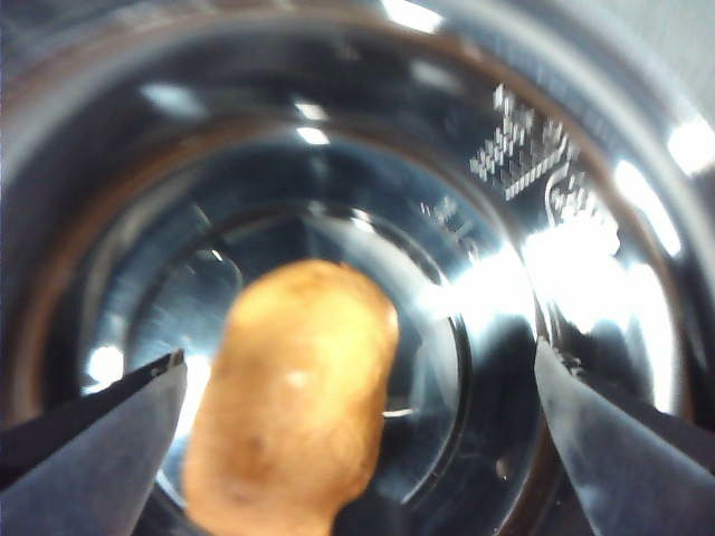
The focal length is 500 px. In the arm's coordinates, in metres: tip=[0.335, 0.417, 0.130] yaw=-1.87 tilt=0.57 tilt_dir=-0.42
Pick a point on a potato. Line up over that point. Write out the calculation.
Potato: at (293, 391)
Spot straight below the gripper: (362, 363)
Gap right in the image ≈ -0.019 m
Gap up in the image ≈ -0.008 m
Image right, in the arm's axes = (cos(yaw), sin(yaw)) = (cos(-1.87), sin(-1.87)) = (-0.295, -0.956)
Image up, in the arm's axes = (-sin(yaw), cos(yaw)) = (0.956, -0.295)
Move = gap right · image right + gap up · image up = -0.019 · (-0.295, -0.956) + (-0.008) · (0.956, -0.295) = (-0.002, 0.021) m
New position = tip + move = (0.335, 0.417) + (-0.002, 0.021) = (0.333, 0.438) m
Distance to move = √((-0.002)² + 0.021²) = 0.021 m
Lined up to begin with (within 0.02 m)? 0.021 ≥ 0.02, so no
